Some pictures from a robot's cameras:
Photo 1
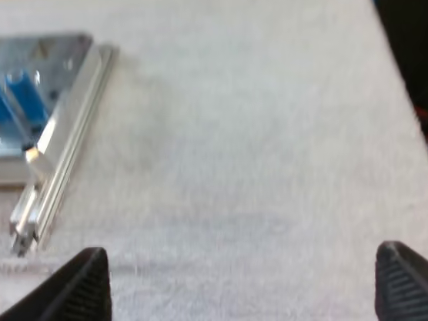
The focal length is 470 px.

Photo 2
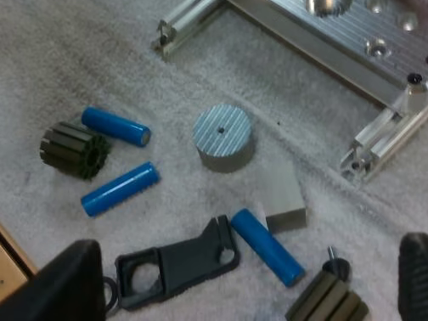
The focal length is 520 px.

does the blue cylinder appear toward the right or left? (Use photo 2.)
right
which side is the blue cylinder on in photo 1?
left
